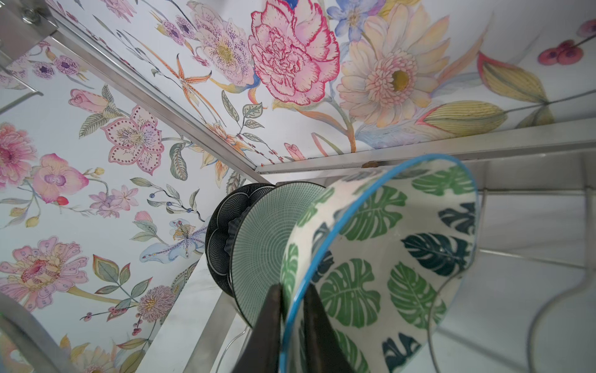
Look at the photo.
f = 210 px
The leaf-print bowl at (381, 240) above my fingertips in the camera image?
Yes.
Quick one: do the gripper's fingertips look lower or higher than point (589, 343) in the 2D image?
The gripper's fingertips are higher in the 2D image.
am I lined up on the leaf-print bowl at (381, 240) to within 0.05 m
No.
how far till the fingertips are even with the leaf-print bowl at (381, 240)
Estimated 0.048 m.
